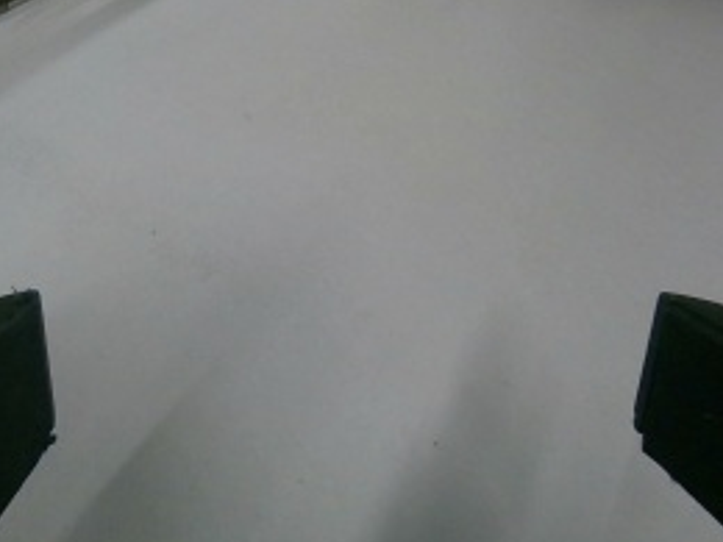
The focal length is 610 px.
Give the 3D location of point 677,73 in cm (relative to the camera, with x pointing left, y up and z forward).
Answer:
(-11.9, 7.5, 24.5)

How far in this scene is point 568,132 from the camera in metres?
0.208

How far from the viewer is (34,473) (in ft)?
0.349

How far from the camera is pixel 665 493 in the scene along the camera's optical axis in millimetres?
136

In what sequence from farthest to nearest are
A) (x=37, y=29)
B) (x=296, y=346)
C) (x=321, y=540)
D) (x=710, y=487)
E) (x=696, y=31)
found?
(x=696, y=31) > (x=37, y=29) > (x=296, y=346) > (x=321, y=540) > (x=710, y=487)

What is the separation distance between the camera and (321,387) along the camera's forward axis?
0.431 feet

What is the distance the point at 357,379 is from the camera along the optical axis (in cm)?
13.5

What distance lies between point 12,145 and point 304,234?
0.270 ft

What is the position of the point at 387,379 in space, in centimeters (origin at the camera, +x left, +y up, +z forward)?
(-0.6, -2.4, 13.7)

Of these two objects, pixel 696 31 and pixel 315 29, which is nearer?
pixel 315 29

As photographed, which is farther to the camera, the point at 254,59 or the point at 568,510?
the point at 254,59

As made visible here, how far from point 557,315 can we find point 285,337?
0.230 feet

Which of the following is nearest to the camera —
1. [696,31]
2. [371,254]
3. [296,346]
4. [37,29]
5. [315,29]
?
[296,346]

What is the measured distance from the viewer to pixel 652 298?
0.170 meters

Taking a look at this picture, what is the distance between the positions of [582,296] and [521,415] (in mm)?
42

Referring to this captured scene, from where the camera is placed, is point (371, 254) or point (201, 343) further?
point (371, 254)

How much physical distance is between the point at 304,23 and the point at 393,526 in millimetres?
170

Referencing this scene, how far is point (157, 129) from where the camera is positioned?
0.167 metres

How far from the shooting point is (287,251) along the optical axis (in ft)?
0.497

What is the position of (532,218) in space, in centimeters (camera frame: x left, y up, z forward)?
(-4.8, 1.5, 17.9)

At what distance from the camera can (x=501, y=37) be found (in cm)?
23.6
